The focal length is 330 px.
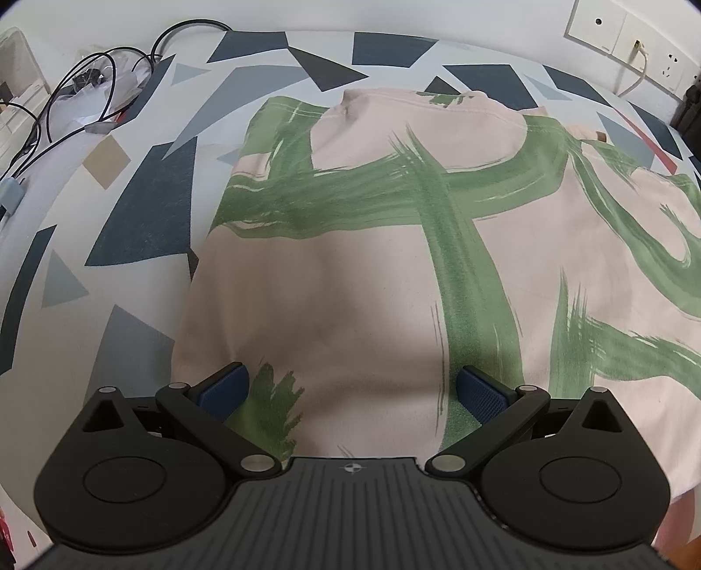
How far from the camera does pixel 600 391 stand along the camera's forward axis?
0.254ft

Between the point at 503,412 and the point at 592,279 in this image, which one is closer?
the point at 503,412

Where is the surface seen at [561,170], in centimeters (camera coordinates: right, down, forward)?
(15.2, -8.8, 19.0)

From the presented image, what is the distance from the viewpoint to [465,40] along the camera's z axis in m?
0.319

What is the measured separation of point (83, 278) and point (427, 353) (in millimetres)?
247

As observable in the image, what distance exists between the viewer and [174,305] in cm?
17.9

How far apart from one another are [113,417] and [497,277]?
0.176 meters

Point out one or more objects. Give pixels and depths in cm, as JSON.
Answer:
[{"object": "patterned table cover", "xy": [140, 219], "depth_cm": 20.6}]

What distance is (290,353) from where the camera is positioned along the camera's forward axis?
0.471 ft

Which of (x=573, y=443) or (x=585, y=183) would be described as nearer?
(x=573, y=443)

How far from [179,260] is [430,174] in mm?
167

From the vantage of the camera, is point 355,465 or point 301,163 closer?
point 355,465

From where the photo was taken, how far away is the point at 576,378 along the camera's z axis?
134 millimetres

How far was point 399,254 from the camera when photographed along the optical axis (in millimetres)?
161

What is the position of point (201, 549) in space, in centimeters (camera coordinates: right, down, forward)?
(-2.3, 4.0, 3.4)

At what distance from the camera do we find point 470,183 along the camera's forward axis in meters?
0.181

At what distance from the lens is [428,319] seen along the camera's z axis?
0.487 feet

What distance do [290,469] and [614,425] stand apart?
0.281ft
